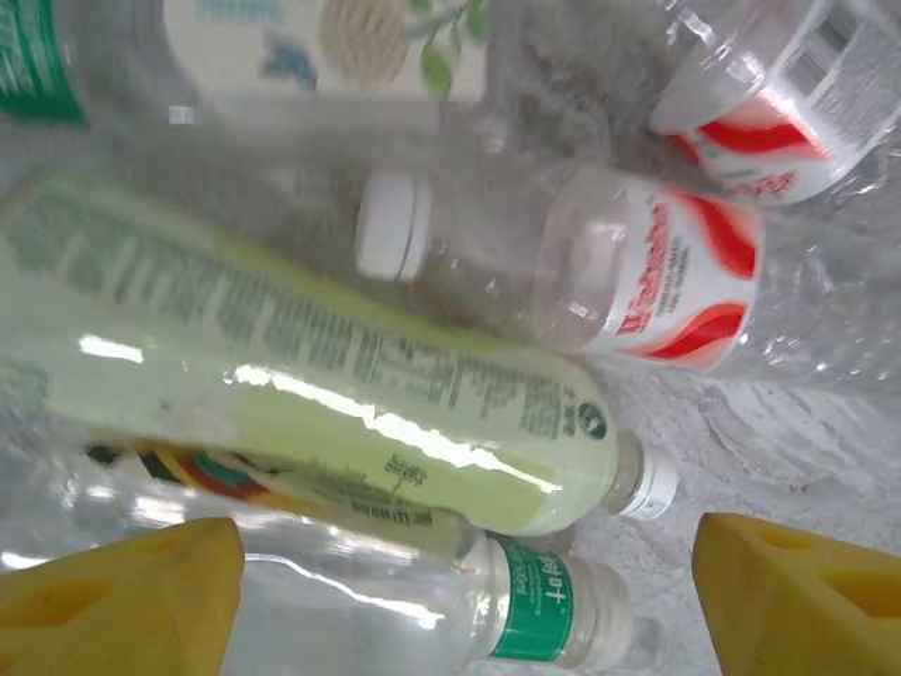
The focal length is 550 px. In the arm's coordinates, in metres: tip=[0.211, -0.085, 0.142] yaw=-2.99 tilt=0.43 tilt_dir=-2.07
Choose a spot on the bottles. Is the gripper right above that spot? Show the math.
Bottles: pixel (324, 409)
Spot straight below the gripper: (404, 440)
Gap right in the picture ≈ -0.021 m
Gap up in the picture ≈ 0.010 m
Picture right, in the arm's axes = (cos(yaw), sin(yaw)) = (cos(-2.99), sin(-2.99)) = (-0.989, -0.151)
Picture up, in the arm's axes = (-sin(yaw), cos(yaw)) = (0.151, -0.989)
Move = gap right × picture right + gap up × picture up = -0.021 × (-0.989, -0.151) + 0.010 × (0.151, -0.989) = (0.022, -0.007) m
Goal = tip + move = (0.211, -0.085) + (0.022, -0.007) = (0.233, -0.092) m
Distance to move = √(0.022² + (-0.007)²) = 0.023 m
Lined up (within 0.02 m)? 0.023 ≥ 0.02, so no
